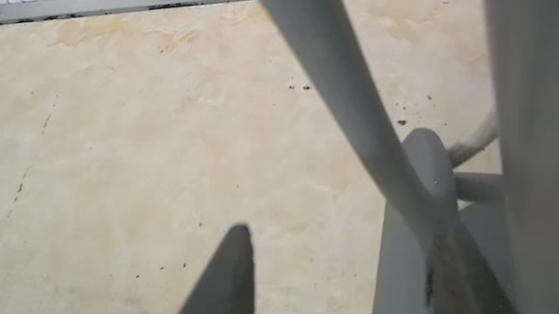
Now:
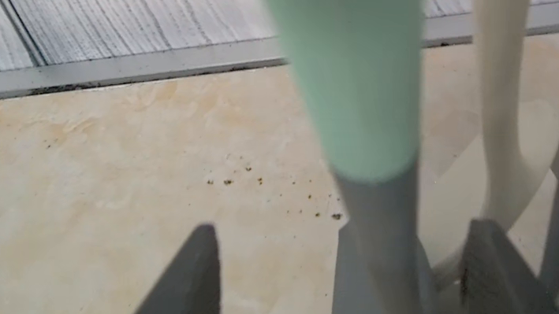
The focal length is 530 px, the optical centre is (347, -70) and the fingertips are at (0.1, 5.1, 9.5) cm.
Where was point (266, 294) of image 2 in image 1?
[336, 181]
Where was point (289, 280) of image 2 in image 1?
[357, 172]
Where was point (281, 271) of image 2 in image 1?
[350, 164]
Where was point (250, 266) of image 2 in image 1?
[323, 158]
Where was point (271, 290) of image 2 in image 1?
[341, 179]
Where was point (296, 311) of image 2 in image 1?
[362, 198]
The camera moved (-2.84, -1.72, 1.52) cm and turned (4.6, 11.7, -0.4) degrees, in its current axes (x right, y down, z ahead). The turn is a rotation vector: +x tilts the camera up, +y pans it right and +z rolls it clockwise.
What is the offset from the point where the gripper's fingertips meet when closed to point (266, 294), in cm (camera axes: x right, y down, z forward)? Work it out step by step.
Same point in image 1: (336, 181)
Lens distortion: small, but non-square pixels can throw off triangulation
Depth ≈ 30.3 cm
Right of the camera ≈ -4.7 cm
Down from the camera ≈ 19.4 cm
Offset = (right, down, depth) − fingertips = (-4.7, 19.4, 30.3) − (0.1, 5.1, 9.5) = (-4.8, 14.3, 20.8) cm
If I closed now, would that point be between the fingertips? no
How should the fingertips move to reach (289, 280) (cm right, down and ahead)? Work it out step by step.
Same point in image 1: (357, 172)
Lens distortion: small, but non-square pixels can throw off triangulation
Depth ≈ 30.7 cm
Right of the camera ≈ -3.4 cm
Down from the camera ≈ 18.9 cm
Offset = (right, down, depth) − fingertips = (-3.4, 18.9, 30.7) − (0.1, 5.1, 9.5) = (-3.5, 13.8, 21.2) cm
If I closed now, would that point be between the fingertips? no
